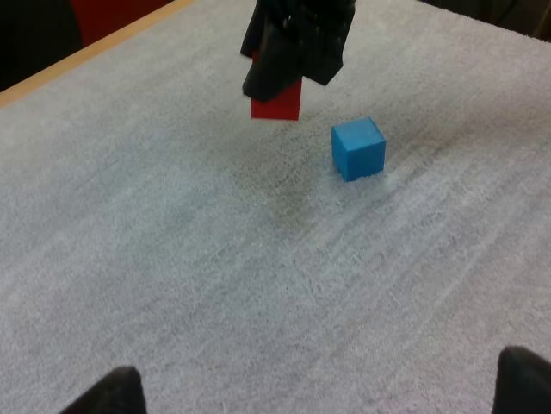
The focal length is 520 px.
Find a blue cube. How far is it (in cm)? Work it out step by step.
Pixel: (359, 149)
Edge pixels: (352, 121), (366, 176)
Size in the image = √((366 − 352)² + (176 − 121)²) = 57 px
Real size ≈ 4.9 cm
Depth = focal length × real size ÷ size in the image = 520 × 4.9 ÷ 57 = 44.7 cm
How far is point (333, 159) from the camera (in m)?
0.474
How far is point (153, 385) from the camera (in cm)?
35.6
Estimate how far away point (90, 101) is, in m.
0.563
